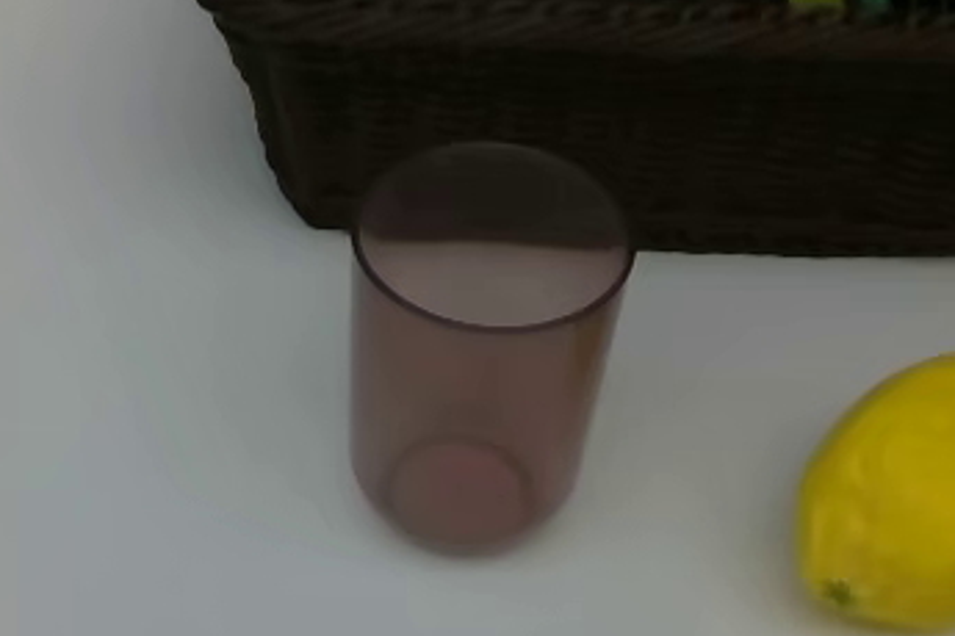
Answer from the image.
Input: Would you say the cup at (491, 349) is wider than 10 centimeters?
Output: no
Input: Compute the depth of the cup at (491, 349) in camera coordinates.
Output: 38.2 centimeters
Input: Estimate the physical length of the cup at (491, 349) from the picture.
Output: 10.9 centimeters
